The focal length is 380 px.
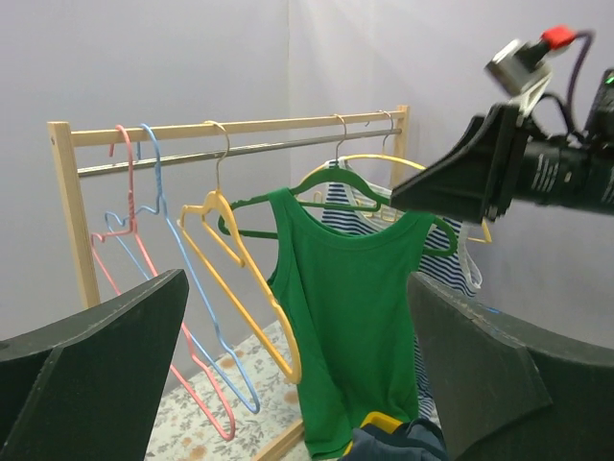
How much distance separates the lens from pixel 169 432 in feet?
2.432

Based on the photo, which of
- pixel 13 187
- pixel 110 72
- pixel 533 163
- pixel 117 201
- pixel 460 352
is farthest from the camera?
pixel 117 201

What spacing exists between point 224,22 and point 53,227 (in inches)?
20.63

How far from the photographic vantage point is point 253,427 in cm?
75.0

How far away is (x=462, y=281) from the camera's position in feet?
2.159

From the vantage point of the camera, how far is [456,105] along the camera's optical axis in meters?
0.701

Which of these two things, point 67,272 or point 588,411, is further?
point 67,272

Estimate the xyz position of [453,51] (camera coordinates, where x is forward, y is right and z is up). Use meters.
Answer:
(0.677, 0.280, 0.331)

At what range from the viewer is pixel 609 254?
0.626 metres

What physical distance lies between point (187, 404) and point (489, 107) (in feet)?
2.778

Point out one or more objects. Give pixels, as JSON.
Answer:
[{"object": "green hanger", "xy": [327, 199]}]

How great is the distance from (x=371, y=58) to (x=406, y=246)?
41.8cm

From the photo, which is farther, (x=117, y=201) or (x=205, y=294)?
(x=205, y=294)

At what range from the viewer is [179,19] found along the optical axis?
2.334 ft

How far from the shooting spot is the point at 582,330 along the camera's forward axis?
0.684 metres

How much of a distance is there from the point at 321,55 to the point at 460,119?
1.145ft

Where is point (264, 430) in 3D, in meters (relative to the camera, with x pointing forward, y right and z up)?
(0.742, -0.070, -0.390)

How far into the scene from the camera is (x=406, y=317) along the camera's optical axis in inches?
25.76
